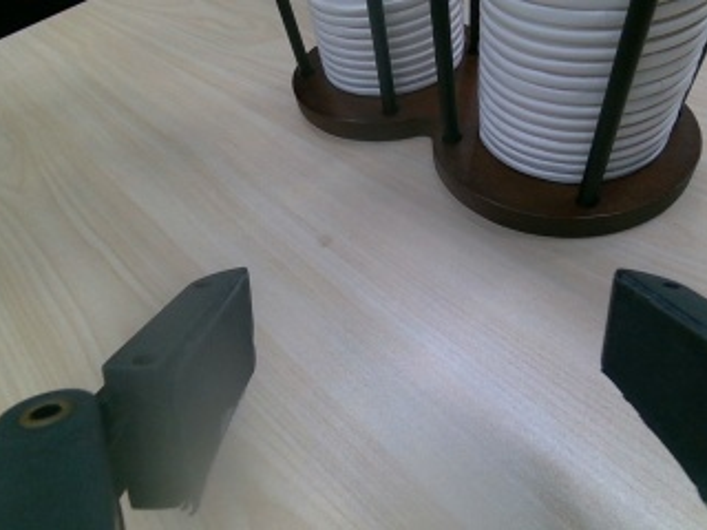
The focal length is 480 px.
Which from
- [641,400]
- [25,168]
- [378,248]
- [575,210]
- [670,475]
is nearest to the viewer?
[641,400]

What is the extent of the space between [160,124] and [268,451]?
0.210 m

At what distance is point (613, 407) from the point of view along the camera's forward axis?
0.134 metres

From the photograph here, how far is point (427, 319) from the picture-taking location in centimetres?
16.6

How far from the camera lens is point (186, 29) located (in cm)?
36.0

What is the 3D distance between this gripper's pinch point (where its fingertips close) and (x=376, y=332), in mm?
58

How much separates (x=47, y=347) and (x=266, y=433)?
0.102 metres

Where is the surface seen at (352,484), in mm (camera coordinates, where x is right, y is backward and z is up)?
(0, -137, -63)

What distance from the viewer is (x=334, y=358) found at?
0.164 metres

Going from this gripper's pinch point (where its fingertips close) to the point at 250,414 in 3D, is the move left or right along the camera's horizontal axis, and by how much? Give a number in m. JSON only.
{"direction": "left", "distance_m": 0.049}

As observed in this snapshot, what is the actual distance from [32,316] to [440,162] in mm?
181

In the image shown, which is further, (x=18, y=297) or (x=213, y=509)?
(x=18, y=297)

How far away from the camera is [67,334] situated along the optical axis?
0.642 feet

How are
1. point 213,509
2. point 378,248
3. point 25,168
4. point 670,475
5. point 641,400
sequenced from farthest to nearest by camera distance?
point 25,168, point 378,248, point 213,509, point 670,475, point 641,400

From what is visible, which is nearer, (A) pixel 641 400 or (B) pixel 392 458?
(A) pixel 641 400

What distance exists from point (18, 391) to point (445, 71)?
0.647ft

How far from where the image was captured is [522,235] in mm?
179

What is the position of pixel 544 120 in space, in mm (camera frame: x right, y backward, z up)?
(66, -160, 50)

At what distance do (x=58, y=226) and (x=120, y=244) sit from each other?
0.042m

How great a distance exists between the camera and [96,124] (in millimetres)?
297

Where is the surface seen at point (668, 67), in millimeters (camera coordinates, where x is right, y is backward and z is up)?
(98, -141, 61)

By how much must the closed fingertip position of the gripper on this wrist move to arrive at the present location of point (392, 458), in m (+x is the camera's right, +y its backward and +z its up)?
(-0.005, -0.028, -0.050)

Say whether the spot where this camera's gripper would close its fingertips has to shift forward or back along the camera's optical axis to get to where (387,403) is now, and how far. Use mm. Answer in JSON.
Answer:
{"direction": "forward", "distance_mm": 38}

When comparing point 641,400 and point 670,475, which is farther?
point 670,475

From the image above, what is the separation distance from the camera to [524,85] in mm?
157

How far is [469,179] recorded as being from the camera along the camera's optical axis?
188 millimetres

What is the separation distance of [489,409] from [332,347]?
56mm
